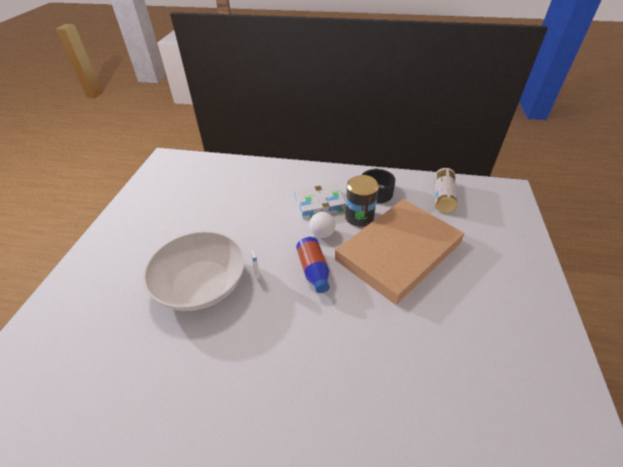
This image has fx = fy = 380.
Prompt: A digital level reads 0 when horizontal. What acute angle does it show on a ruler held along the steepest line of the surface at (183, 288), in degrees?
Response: ~0°.

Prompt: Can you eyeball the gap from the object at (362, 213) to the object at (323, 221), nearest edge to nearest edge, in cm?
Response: ~4.3 centimeters.

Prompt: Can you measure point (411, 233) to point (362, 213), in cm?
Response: ~12.2 centimeters.

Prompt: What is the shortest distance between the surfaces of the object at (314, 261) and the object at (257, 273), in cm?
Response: ~9.2 centimeters.

